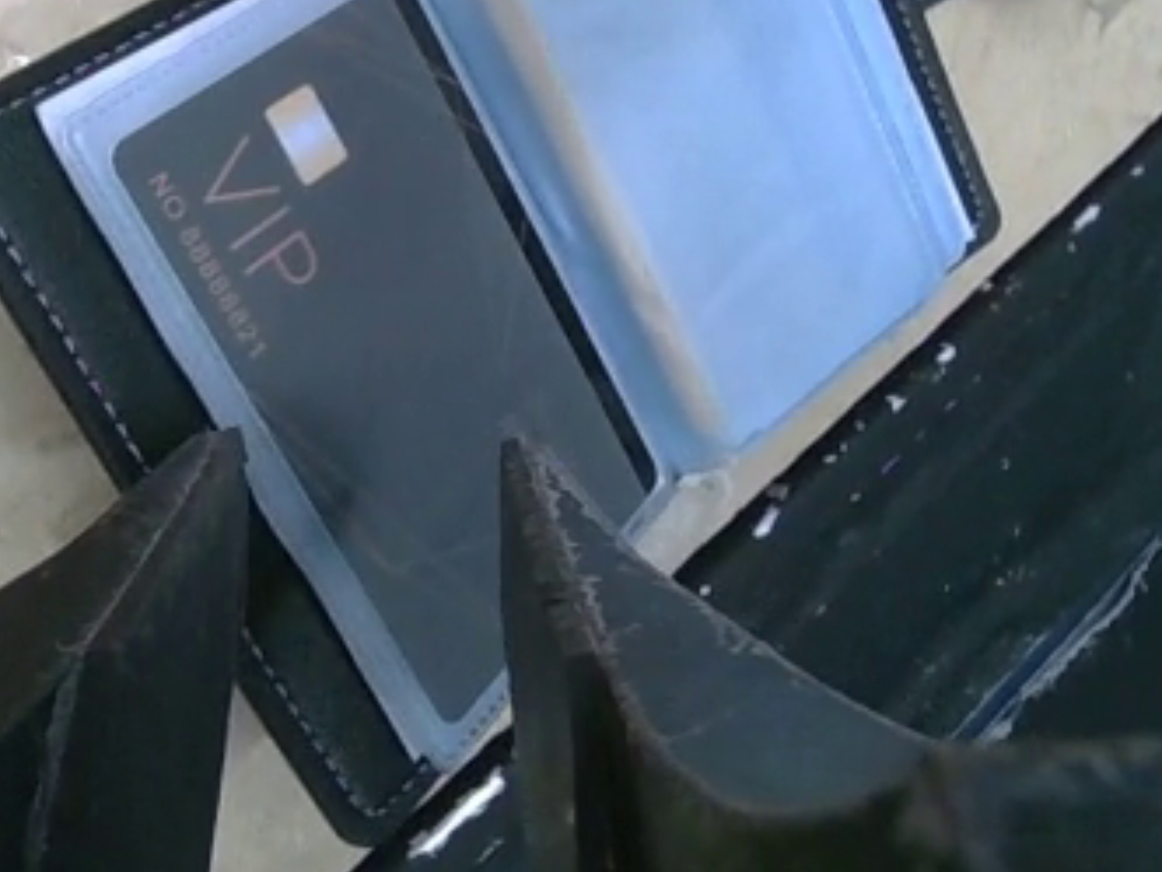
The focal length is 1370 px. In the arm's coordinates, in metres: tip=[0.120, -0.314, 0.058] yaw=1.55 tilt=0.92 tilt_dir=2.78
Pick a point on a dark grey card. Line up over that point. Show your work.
Dark grey card: at (330, 208)
Going straight down, the gripper lands at: (290, 440)
Gap right in the image: about 0.005 m
Gap up in the image: about 0.029 m
Image right, in the arm's axes = (cos(yaw), sin(yaw)) = (cos(1.55), sin(1.55)) = (0.021, 1.000)
Image up, in the arm's axes = (-sin(yaw), cos(yaw)) = (-1.000, 0.021)
Move = gap right * image right + gap up * image up = 0.005 * (0.021, 1.000) + 0.029 * (-1.000, 0.021) = (-0.029, 0.006) m
Target = tip + move = (0.120, -0.314) + (-0.029, 0.006) = (0.091, -0.308) m
Distance to move = sqrt((-0.029)^2 + 0.006^2) = 0.030 m
Lined up to begin with (within 0.02 m)? 0.030 >= 0.02, so no
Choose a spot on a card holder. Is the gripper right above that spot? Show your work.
Card holder: at (572, 145)
Going straight down, the gripper lands at: (290, 440)
Gap right in the image: about 0.042 m
Gap up in the image: about 0.039 m
Image right, in the arm's axes = (cos(yaw), sin(yaw)) = (cos(1.55), sin(1.55)) = (0.021, 1.000)
Image up, in the arm's axes = (-sin(yaw), cos(yaw)) = (-1.000, 0.021)
Move = gap right * image right + gap up * image up = 0.042 * (0.021, 1.000) + 0.039 * (-1.000, 0.021) = (-0.038, 0.043) m
Target = tip + move = (0.120, -0.314) + (-0.038, 0.043) = (0.082, -0.271) m
Distance to move = sqrt((-0.038)^2 + 0.043^2) = 0.057 m
Lined up (within 0.02 m)? 0.057 >= 0.02, so no
